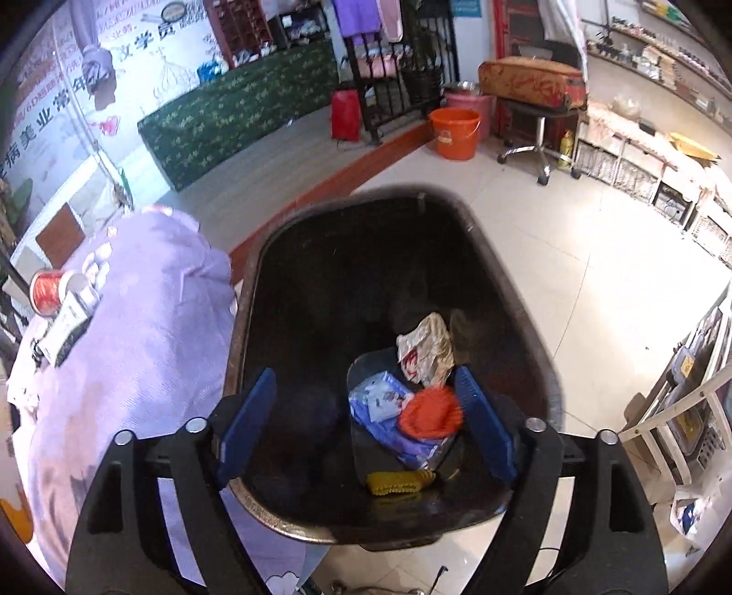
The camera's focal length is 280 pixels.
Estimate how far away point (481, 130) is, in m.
1.494
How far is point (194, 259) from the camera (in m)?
0.240
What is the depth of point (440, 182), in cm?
131.2
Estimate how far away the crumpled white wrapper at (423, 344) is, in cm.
42.0
